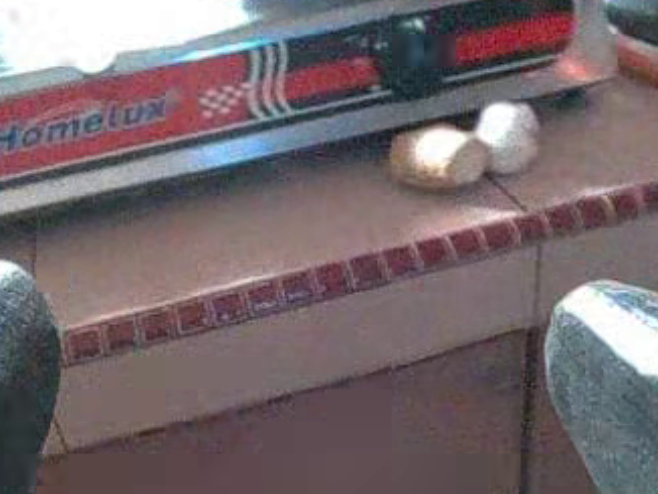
**Question:** In this picture, how far from the camera is the point at <610, 289> in m? Roughly is fine. Tell me briefly.
**Answer:** It's 0.10 m away.

**Question:** Q: distance between the point at <570, 202> and the point at <610, 289> in m? Roughly is fine. Tell me briefly.
**Answer:** That's roughly 0.38 m.

**Question:** What's the depth to the point at <582, 363> in m? Roughly is fine. Tell me briefly.
**Answer:** Somewhere near 0.09 m.

**Question:** Need the camera-distance difference: the point at <271, 168> minus the point at <126, 426>. Measure in m. Roughly is fine. Tell me briefly.
**Answer:** I'd say 0.10 m.

**Question:** What's the z-distance of the point at <570, 202> from the camera in m? Roughly is fine. Tell me briefly.
**Answer:** Looks like 0.46 m.

**Question:** What's the distance to the point at <499, 198> from the camera position in m? Roughly is fine. Tell me briefly.
**Answer:** The depth is 0.47 m.

